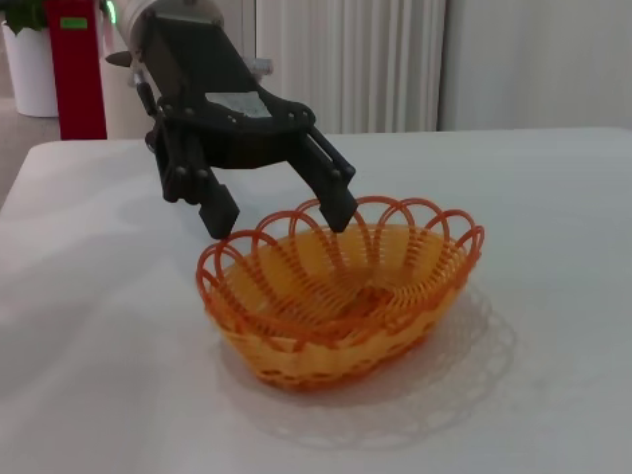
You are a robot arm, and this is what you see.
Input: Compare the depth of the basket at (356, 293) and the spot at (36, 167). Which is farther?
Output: The spot at (36, 167).
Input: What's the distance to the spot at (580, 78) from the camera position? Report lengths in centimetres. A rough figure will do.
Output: 111cm.
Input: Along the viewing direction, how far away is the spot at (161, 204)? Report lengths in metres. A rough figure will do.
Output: 0.61m.
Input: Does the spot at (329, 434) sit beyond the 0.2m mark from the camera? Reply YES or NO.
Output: YES.
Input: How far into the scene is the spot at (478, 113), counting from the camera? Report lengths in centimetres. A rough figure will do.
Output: 159cm.
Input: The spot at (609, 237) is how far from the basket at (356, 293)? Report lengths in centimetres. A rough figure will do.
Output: 21cm.
